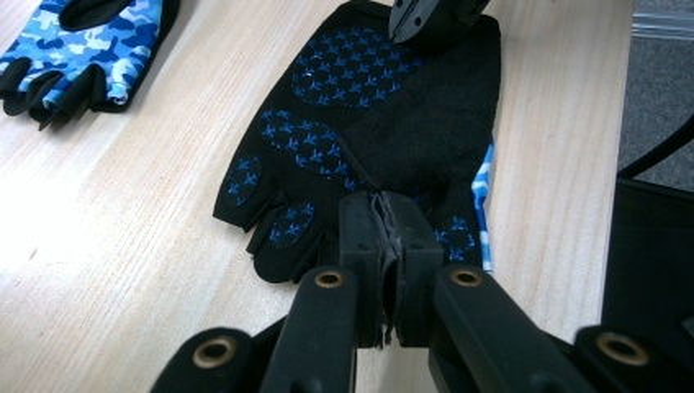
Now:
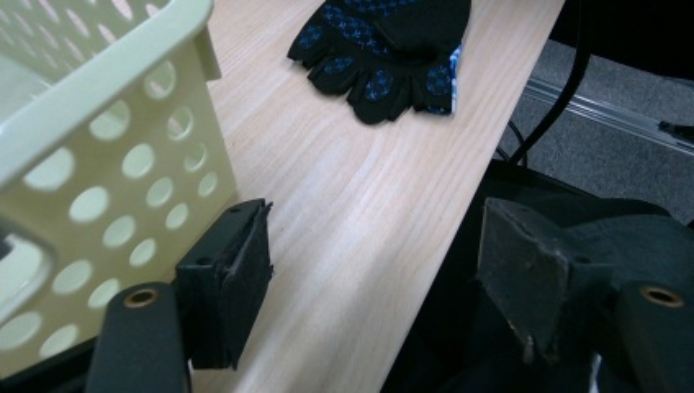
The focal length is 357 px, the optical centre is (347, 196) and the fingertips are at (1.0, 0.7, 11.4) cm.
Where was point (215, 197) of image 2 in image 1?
out of view
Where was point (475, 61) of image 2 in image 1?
[514, 158]
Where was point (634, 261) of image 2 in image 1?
out of view
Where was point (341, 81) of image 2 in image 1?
[294, 261]
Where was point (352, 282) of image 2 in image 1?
out of view
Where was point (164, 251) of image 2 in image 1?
out of view
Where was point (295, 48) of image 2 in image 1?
[222, 206]
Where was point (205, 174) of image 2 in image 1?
out of view
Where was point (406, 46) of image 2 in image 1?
[391, 183]
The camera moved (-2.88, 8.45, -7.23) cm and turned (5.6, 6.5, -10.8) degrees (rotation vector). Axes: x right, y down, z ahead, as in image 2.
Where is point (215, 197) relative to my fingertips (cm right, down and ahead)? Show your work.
In image 1: out of view, so can't triangulate
Estimated depth ≈ 13.3 cm
Right of the camera = (x − centre x) × depth ÷ focal length = (215 − 347) × 13.3 ÷ 357 = -4.9 cm
Down from the camera = (y − centre y) × depth ÷ focal length = (197 − 196) × 13.3 ÷ 357 = 0.0 cm
Offset = (right, down, depth) − fingertips = (-4.9, 0.0, 13.3) − (1.0, 0.7, 11.4) = (-5.9, -0.7, 1.9) cm
Between the fingers? no
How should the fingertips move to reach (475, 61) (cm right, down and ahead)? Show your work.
In image 1: (514, 158)
Lens distortion: small
Without the rotation = (514, 158) rotated by (-5.6, -6.5, 10.8) degrees = (468, 221)
Parallax in y = 221 − 61 = 160 px
Pixels from centre = 221 − 196 = 25 px
Depth = (focal length × move down − pixels from centre × move ahead) ÷ parallax = (357 × 8.45 − 25 × (-7.23)) ÷ 160 = (3016.65 − (-180.75)) ÷ 160 = 3197.4 ÷ 160 = 20.0 cm
Right of the camera = (x − centre x) × depth ÷ focal length = (475 − 347) × 20.0 ÷ 357 = 7.2 cm
Down from the camera = (y − centre y) × depth ÷ focal length = (61 − 196) × 20.0 ÷ 357 = -7.6 cm
Offset = (right, down, depth) − fingertips = (7.2, -7.6, 20.0) − (1.0, 0.7, 11.4) = (6.2, -8.3, 8.6) cm
Between the fingers? no
